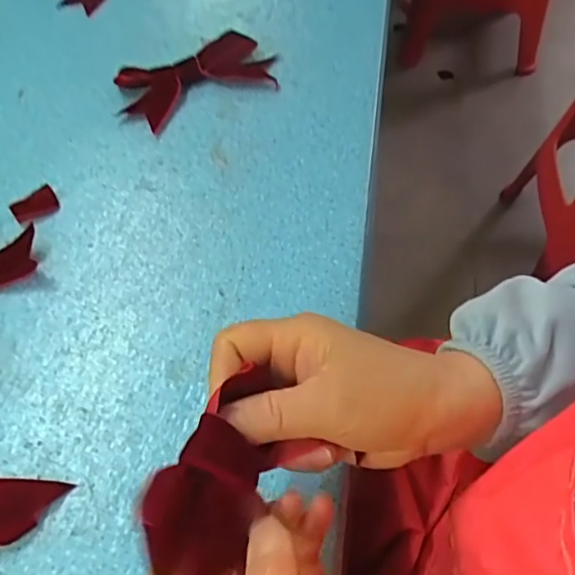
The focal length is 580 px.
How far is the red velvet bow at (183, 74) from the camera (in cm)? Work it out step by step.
Edges: (119, 113), (276, 59)
Actual size ≈ 14.7 cm
Apparent size = √((276 − 119)² + (113 − 59)²) = 166 px
Depth = focal length × actual size / apparent size = 580 × 14.7 / 166 = 51.4 cm
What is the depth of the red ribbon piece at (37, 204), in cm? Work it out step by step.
Edges: (15, 218), (55, 194)
Actual size ≈ 3.6 cm
Apparent size = √((55 − 15)² + (218 − 194)²) = 47 px
Depth = focal length × actual size / apparent size = 580 × 3.6 / 47 = 44.4 cm
